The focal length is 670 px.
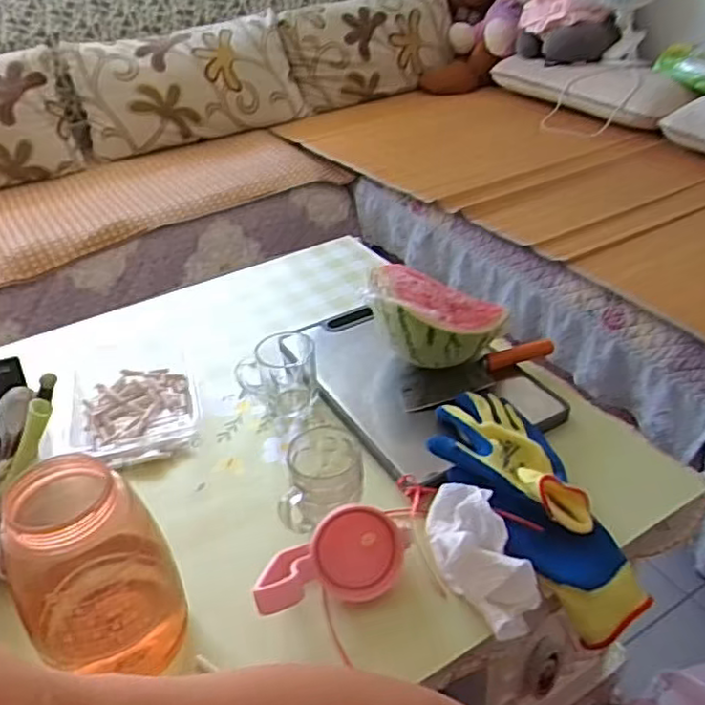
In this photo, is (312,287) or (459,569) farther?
(312,287)

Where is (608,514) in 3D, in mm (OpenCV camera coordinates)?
(309, 196, 811)

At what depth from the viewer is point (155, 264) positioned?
1549mm

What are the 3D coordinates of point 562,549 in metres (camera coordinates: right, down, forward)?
(0.204, 0.192, 0.652)

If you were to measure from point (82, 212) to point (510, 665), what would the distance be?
4.371 feet

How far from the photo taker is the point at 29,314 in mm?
1421

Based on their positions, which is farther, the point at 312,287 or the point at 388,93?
the point at 388,93

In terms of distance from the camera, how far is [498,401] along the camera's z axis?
2.608 ft

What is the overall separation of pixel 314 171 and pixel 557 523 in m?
1.288

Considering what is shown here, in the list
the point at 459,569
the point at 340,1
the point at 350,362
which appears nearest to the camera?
the point at 459,569

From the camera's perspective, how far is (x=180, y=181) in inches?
68.06

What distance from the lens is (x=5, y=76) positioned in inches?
68.04

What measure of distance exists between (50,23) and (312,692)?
213.1cm

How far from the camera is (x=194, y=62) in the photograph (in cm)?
192.3

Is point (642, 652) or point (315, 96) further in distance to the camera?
point (315, 96)

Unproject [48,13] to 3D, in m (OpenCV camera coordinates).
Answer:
(-0.878, -0.977, 1.932)

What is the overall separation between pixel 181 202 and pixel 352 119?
0.725 m

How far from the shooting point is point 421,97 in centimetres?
226.4

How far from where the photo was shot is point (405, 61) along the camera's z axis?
227.4 cm

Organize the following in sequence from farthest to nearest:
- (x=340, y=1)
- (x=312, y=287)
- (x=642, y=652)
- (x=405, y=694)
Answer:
(x=340, y=1) > (x=642, y=652) > (x=312, y=287) > (x=405, y=694)

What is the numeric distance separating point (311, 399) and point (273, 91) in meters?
1.466

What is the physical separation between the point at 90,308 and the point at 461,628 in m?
1.145

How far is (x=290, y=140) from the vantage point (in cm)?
195.5
